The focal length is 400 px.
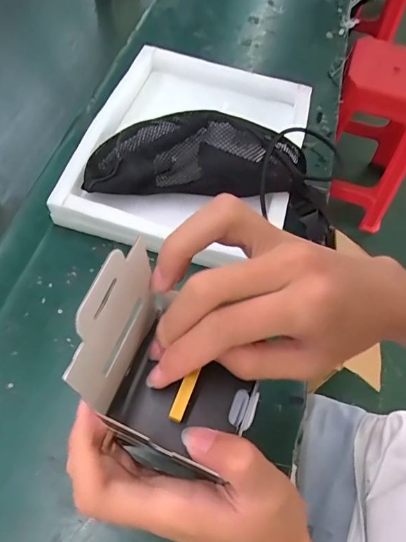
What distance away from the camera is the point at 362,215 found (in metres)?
1.46

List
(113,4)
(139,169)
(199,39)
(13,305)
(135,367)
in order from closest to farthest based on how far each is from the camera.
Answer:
(135,367) < (13,305) < (139,169) < (199,39) < (113,4)

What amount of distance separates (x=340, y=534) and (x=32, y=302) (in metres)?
0.43

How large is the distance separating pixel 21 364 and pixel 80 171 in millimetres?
249

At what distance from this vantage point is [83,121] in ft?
2.03

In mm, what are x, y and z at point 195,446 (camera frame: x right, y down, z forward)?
(-4, 89, 199)

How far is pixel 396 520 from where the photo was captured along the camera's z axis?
363 millimetres

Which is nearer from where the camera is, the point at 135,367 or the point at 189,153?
the point at 135,367

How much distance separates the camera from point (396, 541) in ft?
1.16

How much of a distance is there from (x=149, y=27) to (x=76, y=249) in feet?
1.77

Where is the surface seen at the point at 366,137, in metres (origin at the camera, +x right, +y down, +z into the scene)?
(0.624, -0.510, 1.534)

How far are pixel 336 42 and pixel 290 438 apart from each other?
83.5 centimetres

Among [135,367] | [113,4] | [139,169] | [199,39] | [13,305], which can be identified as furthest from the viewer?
[113,4]

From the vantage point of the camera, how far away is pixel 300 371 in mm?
218

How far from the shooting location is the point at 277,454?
1.286 ft

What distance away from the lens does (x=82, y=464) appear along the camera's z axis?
0.650 feet

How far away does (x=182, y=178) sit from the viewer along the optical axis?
52.2cm

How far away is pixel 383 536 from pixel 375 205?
1264 mm

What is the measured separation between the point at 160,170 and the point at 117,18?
26.19 inches

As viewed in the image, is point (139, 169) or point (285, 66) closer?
point (139, 169)

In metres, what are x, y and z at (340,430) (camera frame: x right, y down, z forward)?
(0.172, 0.200, 0.495)

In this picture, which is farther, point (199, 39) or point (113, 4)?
point (113, 4)

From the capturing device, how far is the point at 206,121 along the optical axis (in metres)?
0.46
